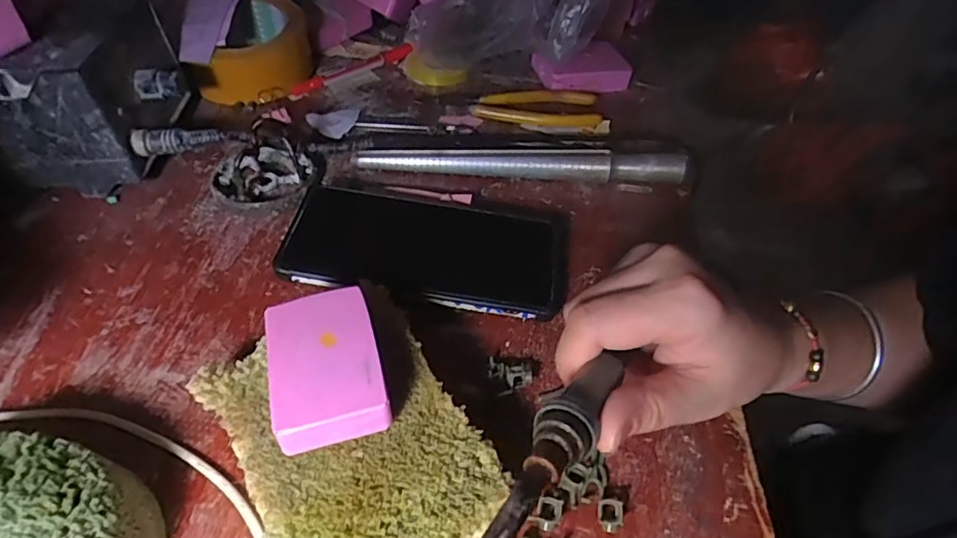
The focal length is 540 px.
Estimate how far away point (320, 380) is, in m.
0.22
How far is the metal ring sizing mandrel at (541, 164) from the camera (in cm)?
39.9
